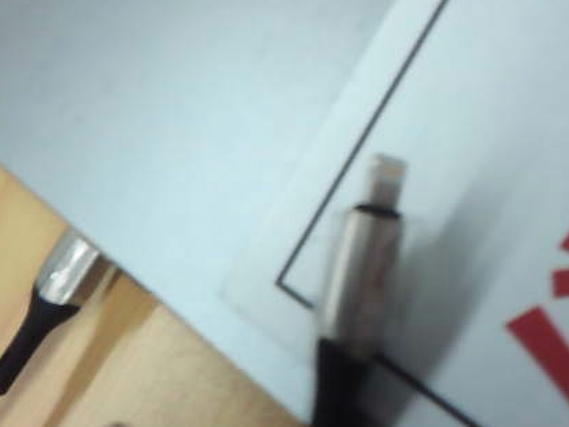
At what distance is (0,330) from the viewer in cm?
16.4

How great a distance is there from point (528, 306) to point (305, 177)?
0.040m

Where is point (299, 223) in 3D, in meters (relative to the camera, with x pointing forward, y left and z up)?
(0.101, -0.002, -0.002)

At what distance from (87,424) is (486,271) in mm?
98

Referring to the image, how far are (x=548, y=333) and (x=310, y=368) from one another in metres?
0.033

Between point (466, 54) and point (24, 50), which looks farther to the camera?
point (24, 50)

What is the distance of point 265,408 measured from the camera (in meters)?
0.118

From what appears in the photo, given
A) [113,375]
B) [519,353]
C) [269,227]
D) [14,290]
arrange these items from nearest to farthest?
[519,353] < [269,227] < [113,375] < [14,290]

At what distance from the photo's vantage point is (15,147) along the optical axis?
14.8 centimetres

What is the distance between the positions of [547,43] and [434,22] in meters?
0.018

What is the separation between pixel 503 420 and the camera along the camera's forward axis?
0.077 m

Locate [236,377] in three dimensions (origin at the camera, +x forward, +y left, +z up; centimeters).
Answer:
(12.4, 0.9, -3.2)

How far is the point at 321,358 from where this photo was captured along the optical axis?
0.083 meters

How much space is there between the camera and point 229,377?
0.124 m

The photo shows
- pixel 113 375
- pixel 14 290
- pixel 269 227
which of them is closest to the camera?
pixel 269 227

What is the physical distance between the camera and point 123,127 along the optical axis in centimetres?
13.0

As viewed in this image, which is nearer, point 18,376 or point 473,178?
point 473,178

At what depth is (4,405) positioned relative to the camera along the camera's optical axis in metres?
0.155

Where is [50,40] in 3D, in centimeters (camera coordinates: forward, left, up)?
(15.3, 5.7, 4.2)

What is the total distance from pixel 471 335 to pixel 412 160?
0.089 ft

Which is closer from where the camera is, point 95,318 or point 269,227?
point 269,227

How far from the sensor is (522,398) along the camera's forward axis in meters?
0.077
